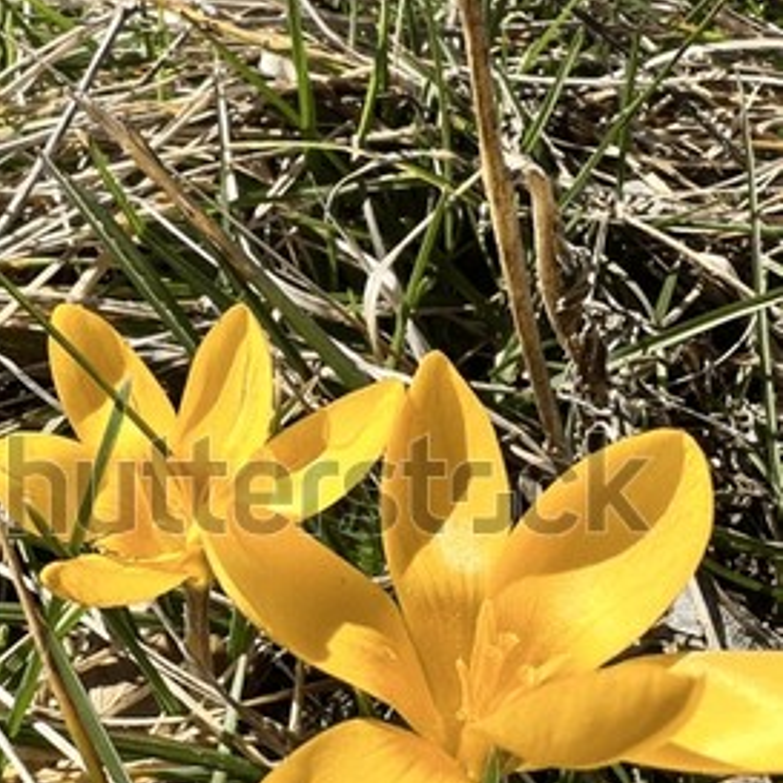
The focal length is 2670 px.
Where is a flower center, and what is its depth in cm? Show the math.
Pixel: (491, 684)
Edges: (466, 767), (509, 632)
Span in the image = √((509 − 466)² + (767 − 632)²) = 142 px
Actual span ≈ 1.4 cm
Distance = focal length × actual span / span in the image = 2670 × 1.4 / 142 = 26.3 cm
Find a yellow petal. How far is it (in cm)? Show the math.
Pixel: (443, 517)
Edges: (443, 357), (443, 709)
Span in the image = 709 − 357 = 352 px
Actual span ≈ 3.7 cm
Distance = focal length × actual span / span in the image = 2670 × 3.7 / 352 = 28.1 cm
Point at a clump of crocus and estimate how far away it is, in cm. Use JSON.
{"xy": [173, 457], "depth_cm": 29.9}
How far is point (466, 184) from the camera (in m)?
0.35
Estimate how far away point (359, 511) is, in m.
0.33
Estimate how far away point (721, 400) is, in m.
0.35
